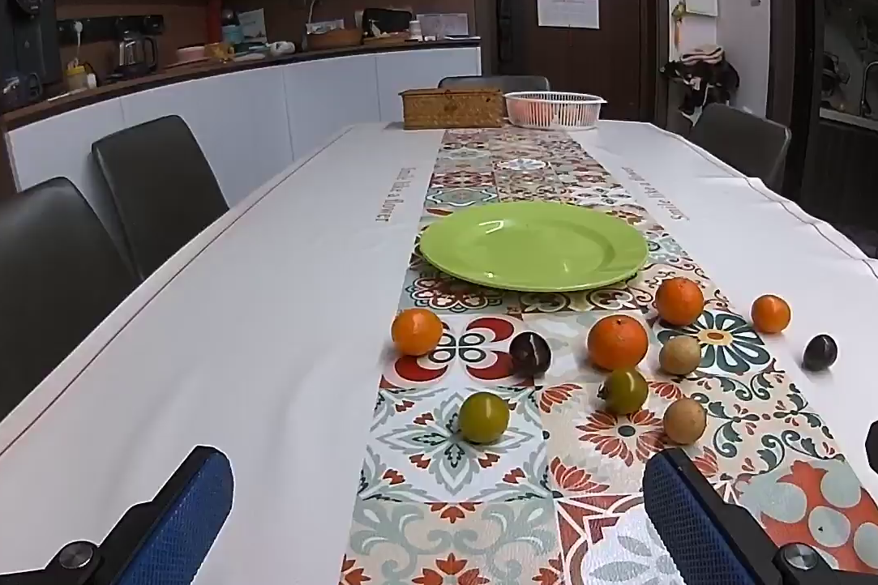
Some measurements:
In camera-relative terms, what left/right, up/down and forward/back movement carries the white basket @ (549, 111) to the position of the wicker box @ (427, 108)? Left 0.302 m, up 0.015 m, forward 0.037 m
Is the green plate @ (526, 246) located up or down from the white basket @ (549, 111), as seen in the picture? Down
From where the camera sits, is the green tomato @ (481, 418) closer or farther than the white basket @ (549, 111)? Closer
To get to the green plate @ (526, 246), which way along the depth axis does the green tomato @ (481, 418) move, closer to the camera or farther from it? Farther
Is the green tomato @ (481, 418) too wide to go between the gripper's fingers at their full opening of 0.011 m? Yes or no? Yes
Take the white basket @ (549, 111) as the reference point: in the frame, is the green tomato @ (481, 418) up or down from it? Down
